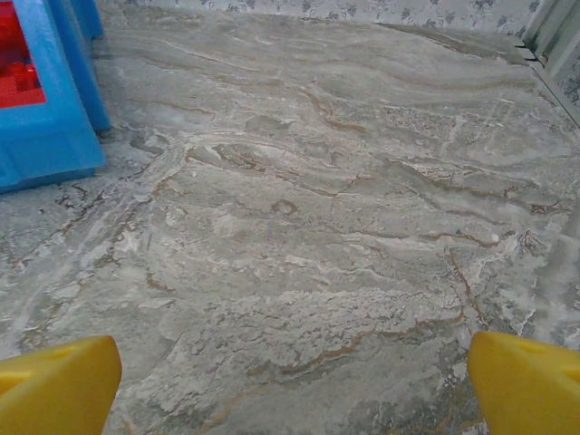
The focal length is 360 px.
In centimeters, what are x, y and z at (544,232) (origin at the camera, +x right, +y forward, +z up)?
(15.1, 20.9, -0.9)

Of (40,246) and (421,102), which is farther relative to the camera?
(421,102)

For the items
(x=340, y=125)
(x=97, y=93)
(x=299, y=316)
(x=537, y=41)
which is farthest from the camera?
(x=537, y=41)

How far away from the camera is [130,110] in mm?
256

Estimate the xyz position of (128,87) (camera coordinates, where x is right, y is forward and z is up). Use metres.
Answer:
(-0.127, 0.273, 0.102)

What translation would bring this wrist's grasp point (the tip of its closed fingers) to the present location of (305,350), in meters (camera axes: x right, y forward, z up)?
(0.005, 0.064, -0.024)

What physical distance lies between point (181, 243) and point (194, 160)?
64 mm

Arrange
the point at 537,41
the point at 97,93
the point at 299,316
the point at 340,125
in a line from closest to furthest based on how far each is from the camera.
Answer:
the point at 299,316, the point at 97,93, the point at 340,125, the point at 537,41

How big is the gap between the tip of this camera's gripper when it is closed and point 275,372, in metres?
0.066

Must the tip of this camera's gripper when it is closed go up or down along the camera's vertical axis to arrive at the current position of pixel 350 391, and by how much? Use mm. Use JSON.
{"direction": "down", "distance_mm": 38}

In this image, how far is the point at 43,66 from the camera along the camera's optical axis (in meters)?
0.153

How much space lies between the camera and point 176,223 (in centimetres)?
19.6

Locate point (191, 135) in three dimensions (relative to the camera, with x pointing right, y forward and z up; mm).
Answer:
(-68, 243, 57)

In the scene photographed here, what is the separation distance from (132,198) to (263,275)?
3.63 inches

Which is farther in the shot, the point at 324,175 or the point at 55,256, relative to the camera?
the point at 324,175

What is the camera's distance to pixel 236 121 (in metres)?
0.255

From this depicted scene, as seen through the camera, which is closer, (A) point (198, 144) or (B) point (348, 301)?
(B) point (348, 301)

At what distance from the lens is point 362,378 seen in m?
0.152

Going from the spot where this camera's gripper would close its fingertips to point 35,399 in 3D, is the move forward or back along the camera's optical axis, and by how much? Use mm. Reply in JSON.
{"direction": "back", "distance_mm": 28}

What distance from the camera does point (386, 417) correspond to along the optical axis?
14.3 centimetres

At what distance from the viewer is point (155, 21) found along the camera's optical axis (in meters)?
0.345

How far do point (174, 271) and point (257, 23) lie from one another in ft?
0.941

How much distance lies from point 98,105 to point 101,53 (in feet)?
0.384

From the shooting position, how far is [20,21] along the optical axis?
0.146 metres

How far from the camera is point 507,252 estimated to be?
198 mm

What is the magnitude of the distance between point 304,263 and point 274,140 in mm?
99

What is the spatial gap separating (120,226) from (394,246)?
0.497 feet
